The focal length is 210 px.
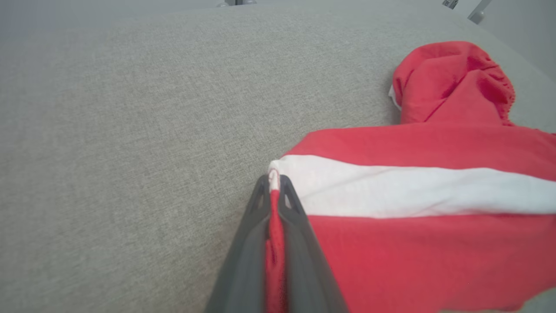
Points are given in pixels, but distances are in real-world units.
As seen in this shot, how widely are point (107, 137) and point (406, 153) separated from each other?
0.192 metres

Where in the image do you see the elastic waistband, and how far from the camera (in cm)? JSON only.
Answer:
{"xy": [500, 82], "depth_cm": 19.3}

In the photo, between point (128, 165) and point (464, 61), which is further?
point (464, 61)

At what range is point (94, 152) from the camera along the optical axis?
4.83 inches

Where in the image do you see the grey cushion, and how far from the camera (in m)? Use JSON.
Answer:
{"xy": [108, 130], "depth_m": 0.131}

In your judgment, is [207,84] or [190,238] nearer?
[190,238]

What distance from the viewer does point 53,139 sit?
12.3cm

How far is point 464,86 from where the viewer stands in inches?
6.66

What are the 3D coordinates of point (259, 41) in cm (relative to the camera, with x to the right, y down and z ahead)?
(-1.9, -12.2, 21.0)

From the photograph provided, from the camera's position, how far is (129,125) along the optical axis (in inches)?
5.33

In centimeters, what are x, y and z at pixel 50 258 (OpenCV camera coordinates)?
(-10.6, 4.3, 9.3)

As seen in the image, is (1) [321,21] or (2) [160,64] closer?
(2) [160,64]

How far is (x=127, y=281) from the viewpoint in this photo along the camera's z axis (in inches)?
3.75

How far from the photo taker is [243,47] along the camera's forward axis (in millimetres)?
201

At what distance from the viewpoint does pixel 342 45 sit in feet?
0.760

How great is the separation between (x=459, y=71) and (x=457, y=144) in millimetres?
83

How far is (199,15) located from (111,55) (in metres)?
0.106

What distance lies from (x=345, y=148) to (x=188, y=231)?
0.106 m

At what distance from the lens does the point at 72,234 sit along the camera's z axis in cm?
10.0
